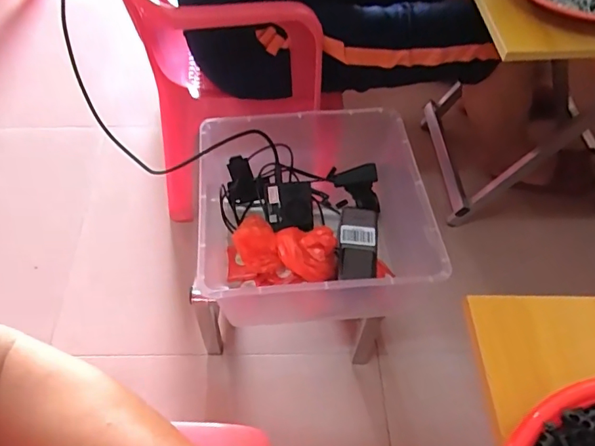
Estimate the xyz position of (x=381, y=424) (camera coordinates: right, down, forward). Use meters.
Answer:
(0.148, 0.357, 0.879)

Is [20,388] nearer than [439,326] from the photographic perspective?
Yes

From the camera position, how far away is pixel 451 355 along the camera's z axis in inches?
34.34

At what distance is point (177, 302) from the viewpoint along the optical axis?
156.7cm

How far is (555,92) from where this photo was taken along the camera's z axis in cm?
121.7

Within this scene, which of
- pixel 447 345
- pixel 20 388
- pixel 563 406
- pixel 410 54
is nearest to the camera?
pixel 20 388

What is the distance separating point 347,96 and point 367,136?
439mm

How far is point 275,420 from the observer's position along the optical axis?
0.904 meters

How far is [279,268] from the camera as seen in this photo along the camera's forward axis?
2.357 ft

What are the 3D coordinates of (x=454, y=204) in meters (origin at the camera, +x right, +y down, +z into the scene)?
(0.343, -0.041, 1.101)

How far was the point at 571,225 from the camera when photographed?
1126mm

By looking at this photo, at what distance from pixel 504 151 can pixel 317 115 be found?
630 mm

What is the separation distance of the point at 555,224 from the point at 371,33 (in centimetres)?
64.0

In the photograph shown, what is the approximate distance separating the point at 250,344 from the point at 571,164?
2.692 feet

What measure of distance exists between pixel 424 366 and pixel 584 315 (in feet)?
1.674

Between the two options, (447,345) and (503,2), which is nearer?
(503,2)

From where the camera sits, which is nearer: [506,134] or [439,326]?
[439,326]

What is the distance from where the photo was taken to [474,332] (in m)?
0.394

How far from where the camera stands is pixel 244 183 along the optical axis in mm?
783

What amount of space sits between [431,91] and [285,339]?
2.324ft

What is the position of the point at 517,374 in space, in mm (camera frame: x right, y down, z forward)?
(166, 115, 382)

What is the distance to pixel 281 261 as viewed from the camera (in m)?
0.710

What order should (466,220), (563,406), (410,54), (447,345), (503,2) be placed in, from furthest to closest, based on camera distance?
(466,220)
(447,345)
(410,54)
(503,2)
(563,406)
